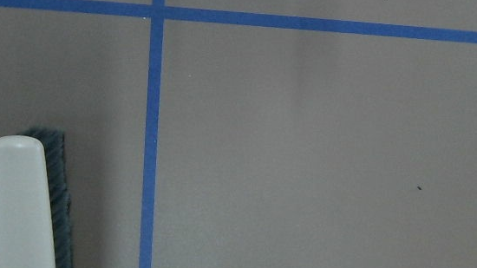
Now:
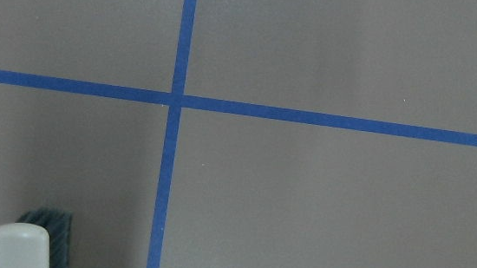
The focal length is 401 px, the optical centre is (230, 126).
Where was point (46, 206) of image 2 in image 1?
[37, 124]
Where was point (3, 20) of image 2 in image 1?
out of view
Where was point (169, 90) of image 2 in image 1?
[150, 2]
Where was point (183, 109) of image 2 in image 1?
[166, 21]
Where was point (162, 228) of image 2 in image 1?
[155, 141]
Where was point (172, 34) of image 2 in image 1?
out of view
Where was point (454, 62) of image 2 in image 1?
out of view
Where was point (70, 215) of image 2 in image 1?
[62, 133]
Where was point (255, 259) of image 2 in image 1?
[247, 165]
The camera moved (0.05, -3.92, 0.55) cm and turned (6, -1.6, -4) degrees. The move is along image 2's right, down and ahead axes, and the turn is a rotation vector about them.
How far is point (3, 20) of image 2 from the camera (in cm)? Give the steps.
Match in image 1: out of view, so can't triangulate
Depth ~ 31.4 cm
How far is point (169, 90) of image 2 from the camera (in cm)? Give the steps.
Match in image 1: (150, 2)
Lens distortion: small
Corrected for the turn = (150, 2) rotated by (-6, 1.6, 4) degrees = (171, 43)
Shift in y = 43 - 90 = -47 px
Pixels from centre = 43 - 126 = -83 px
Depth = (focal length * move down - pixels from centre * move ahead) / shift = (401 * (-3.92) - (-83) * 0.55) / (-47) = (-1571.92 - (-45.65)) / (-47) = -1526.27 / (-47) = 32.5 cm
